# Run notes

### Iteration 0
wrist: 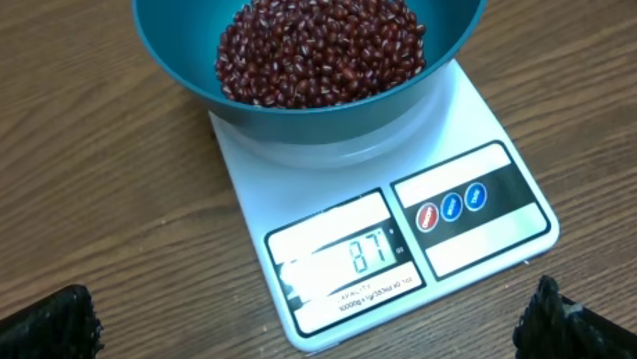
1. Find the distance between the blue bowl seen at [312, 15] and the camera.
about 10.0 inches
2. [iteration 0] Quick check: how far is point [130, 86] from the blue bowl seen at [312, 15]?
about 5.6 inches

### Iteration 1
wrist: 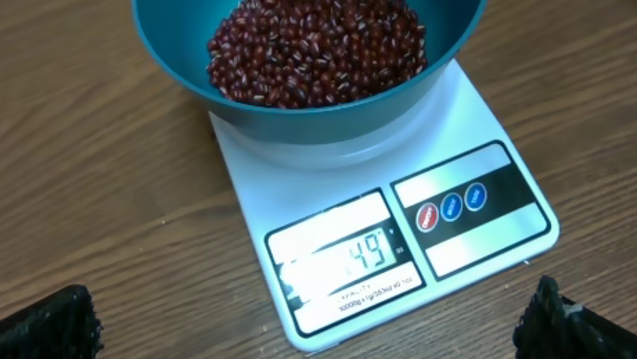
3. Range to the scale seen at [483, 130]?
about 9.9 inches
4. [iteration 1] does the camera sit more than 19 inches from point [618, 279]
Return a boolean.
false
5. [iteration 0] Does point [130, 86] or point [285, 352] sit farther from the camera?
point [130, 86]

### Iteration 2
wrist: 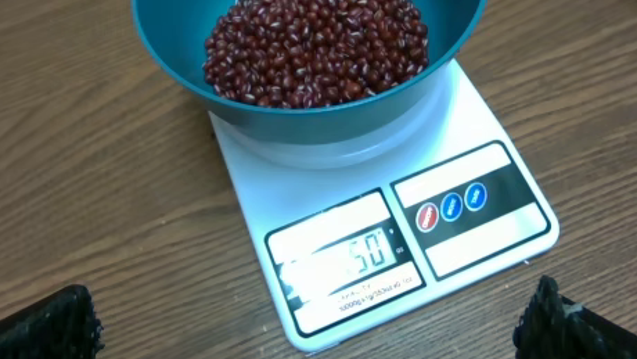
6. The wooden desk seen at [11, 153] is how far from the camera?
about 11.7 inches
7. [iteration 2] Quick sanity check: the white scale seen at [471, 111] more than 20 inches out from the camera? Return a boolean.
false
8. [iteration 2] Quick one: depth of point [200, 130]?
about 11.5 inches
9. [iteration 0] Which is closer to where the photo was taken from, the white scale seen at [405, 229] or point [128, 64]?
the white scale seen at [405, 229]
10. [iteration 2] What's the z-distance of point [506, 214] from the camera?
about 9.3 inches
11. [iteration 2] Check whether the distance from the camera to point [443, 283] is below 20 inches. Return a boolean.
true
